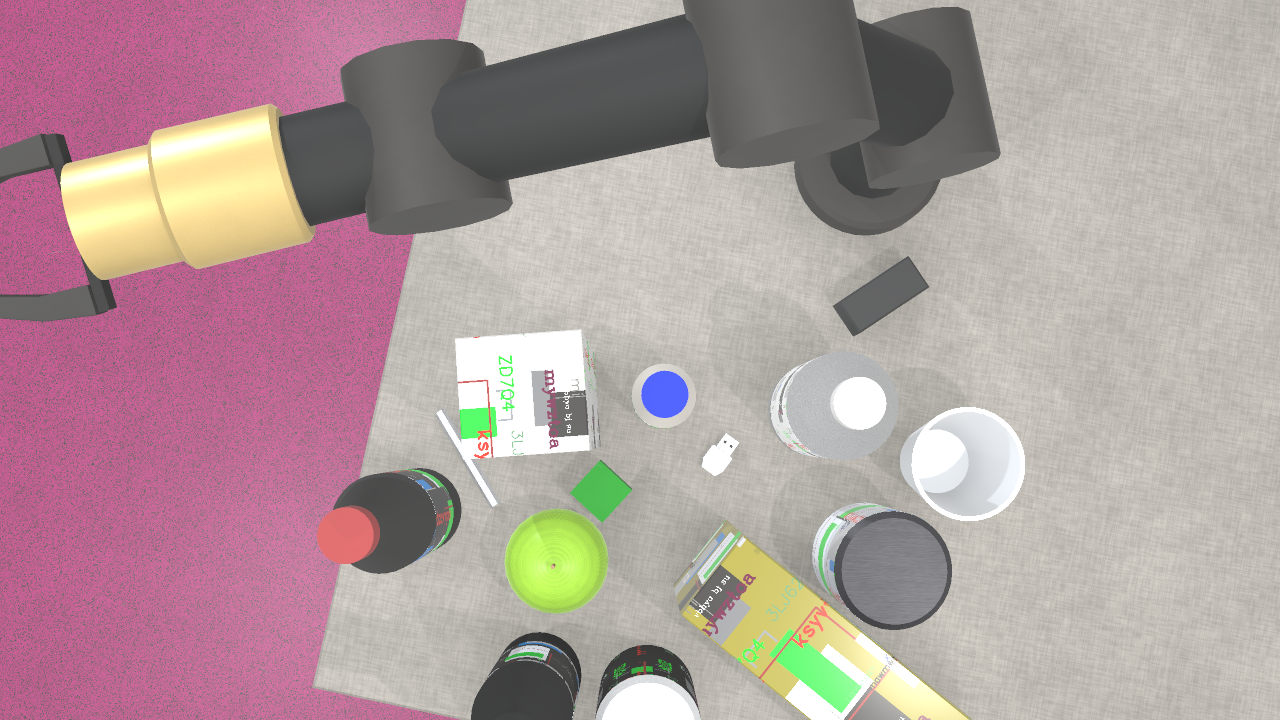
[INFO] farther item, the bottle seen at (834,407) vs the block seen at (881,296): the block
[INFO] the bottle seen at (834,407)–the block seen at (881,296) distance: 19 centimetres
[INFO] dist the can seen at (882,565) to the spot at (985,136): 27 centimetres
[INFO] Euclidean distance the spot at (480,698) to the spot at (295,102): 104 centimetres
[INFO] point-to-point distance the spot at (555,684)–the spot at (998,487): 32 centimetres
[INFO] the can seen at (882,565) observed depth: 80 centimetres
[INFO] Euclidean the spot at (38,653)–the spot at (880,118): 133 centimetres
[INFO] the spot at (480,698) depth from viewpoint: 76 centimetres
